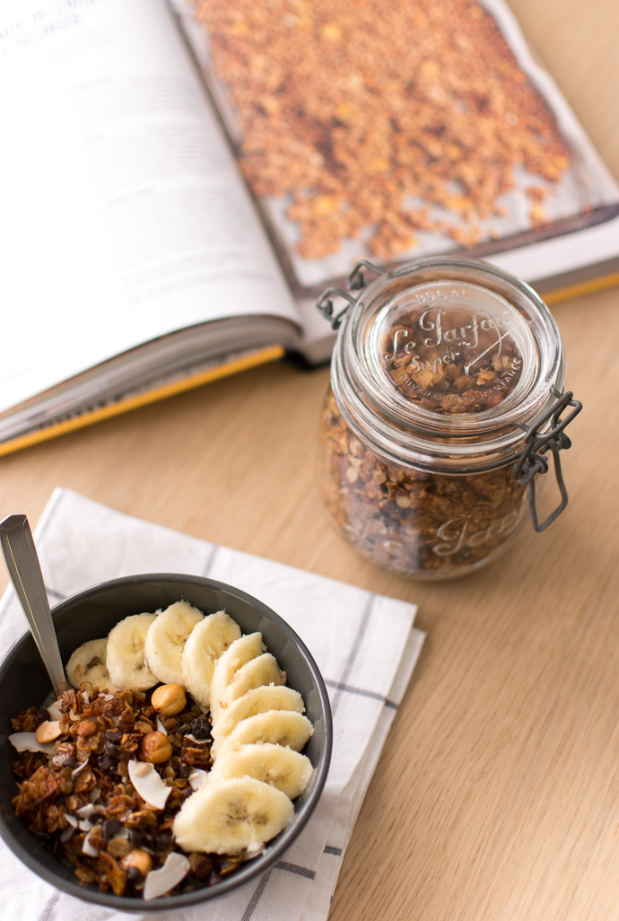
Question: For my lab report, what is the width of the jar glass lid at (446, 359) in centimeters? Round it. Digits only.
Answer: 10

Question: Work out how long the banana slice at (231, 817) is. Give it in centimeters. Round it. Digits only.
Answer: 5

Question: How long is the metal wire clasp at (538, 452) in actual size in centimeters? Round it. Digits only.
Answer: 6

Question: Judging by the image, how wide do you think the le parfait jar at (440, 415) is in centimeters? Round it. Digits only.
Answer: 11

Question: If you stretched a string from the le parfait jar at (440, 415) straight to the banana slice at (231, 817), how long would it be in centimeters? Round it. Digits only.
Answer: 18

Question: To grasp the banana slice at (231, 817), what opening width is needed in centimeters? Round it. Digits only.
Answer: 3

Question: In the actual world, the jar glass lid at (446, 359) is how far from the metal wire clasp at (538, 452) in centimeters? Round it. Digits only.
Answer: 6

